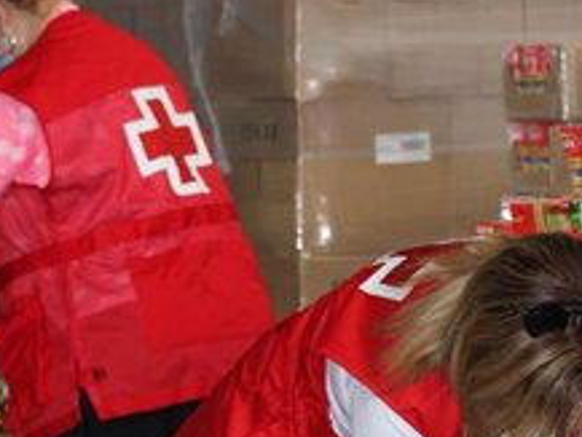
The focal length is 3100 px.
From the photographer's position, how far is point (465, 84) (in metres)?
6.40

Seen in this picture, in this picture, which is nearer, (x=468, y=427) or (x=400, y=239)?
(x=468, y=427)

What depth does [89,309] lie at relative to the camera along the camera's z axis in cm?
543

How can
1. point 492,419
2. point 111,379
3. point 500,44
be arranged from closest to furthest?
point 492,419 < point 111,379 < point 500,44

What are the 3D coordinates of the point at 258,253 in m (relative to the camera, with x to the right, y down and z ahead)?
(-0.06, 0.07, 6.22)

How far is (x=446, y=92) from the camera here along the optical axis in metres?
6.37

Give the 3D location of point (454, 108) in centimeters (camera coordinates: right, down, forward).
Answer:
(34, -23, 640)

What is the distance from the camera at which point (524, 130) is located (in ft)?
19.1

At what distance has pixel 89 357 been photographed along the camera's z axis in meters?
5.42

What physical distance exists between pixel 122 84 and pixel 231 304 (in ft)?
1.45

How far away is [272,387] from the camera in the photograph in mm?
4369

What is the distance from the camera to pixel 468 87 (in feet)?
21.0

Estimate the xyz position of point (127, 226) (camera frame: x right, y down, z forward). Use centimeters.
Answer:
(-29, 1, 545)

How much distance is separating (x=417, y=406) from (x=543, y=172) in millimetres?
1790

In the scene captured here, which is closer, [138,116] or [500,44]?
[138,116]

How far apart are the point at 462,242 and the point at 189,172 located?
4.23 feet

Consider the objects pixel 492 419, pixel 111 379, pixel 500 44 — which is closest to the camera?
pixel 492 419

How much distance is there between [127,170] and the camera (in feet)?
17.8

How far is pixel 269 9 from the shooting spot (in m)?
6.16

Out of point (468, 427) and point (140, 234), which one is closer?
point (468, 427)

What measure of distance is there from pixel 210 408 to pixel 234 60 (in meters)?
1.80

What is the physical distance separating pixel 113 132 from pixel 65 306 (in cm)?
32

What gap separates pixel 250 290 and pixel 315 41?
753mm
